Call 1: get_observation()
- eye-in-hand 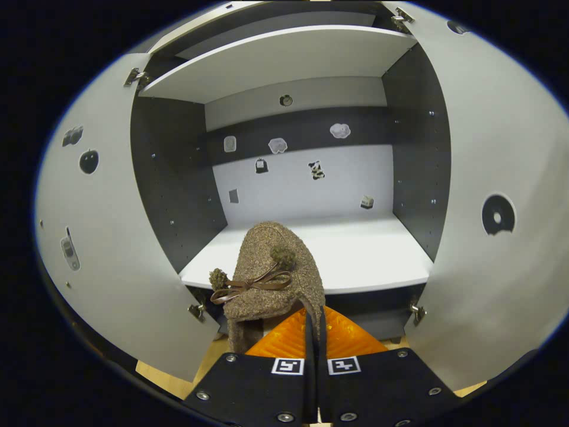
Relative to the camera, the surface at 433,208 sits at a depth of 248 mm.
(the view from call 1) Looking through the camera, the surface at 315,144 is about 465 mm away.
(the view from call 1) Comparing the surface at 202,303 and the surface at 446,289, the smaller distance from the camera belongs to the surface at 446,289.
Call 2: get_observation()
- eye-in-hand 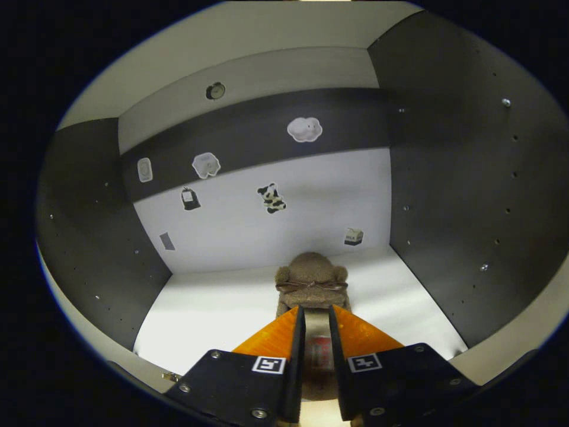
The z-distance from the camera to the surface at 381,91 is 218 mm.
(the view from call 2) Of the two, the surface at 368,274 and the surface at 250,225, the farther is the surface at 250,225.
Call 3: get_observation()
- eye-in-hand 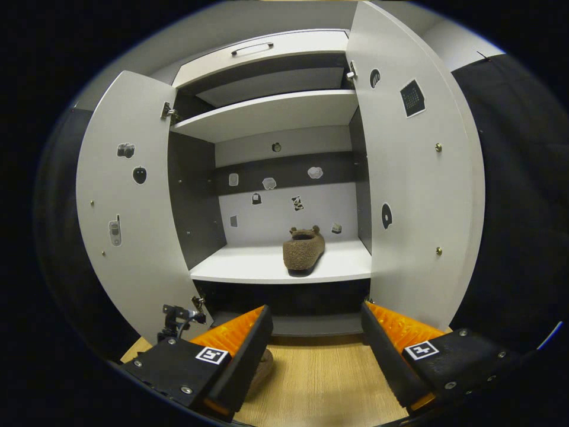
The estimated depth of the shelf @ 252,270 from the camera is 498 mm.
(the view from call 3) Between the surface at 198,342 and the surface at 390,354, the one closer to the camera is the surface at 390,354.
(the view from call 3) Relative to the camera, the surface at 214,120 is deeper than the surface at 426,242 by 315 mm.
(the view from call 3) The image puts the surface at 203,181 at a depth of 640 mm.
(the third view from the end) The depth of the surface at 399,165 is 383 mm.
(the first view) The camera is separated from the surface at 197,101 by 437 mm.
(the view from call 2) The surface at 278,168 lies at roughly 307 mm from the camera.
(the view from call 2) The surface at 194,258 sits 394 mm from the camera.
